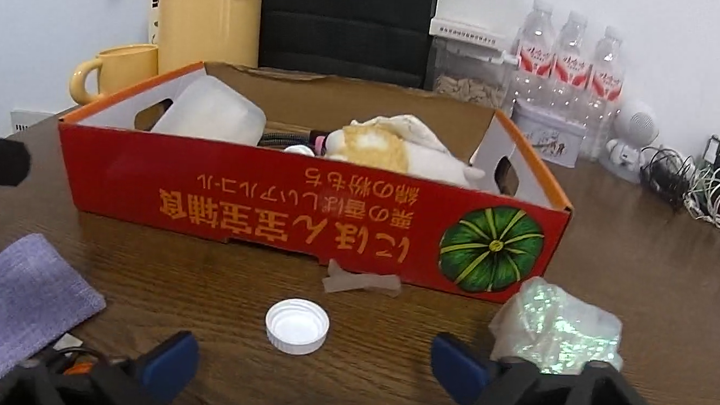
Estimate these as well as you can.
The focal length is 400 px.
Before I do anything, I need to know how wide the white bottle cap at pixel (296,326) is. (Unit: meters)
I'd put it at 0.031m.
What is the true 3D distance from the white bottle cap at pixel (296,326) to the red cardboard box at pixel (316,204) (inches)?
I get 2.6in.
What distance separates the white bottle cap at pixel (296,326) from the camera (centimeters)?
Maybe 18.8cm.
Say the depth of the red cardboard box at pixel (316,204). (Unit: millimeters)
Approximately 215mm.
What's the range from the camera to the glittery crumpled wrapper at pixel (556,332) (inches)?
Looks like 5.3in.
